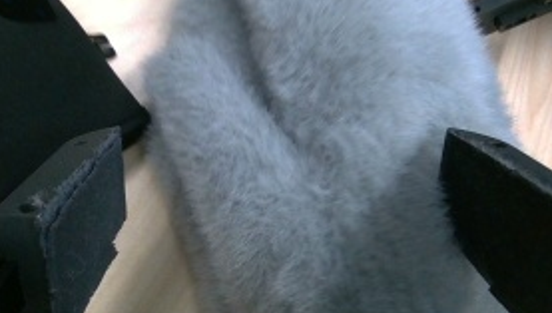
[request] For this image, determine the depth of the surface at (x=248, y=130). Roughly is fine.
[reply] 0.12 m
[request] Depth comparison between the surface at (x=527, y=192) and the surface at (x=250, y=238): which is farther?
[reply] the surface at (x=250, y=238)
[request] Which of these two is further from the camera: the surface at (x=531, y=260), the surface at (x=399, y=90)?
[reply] the surface at (x=399, y=90)
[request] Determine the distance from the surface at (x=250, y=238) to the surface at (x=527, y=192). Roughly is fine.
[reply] 0.06 m
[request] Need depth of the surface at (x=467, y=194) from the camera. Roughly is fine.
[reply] 0.09 m
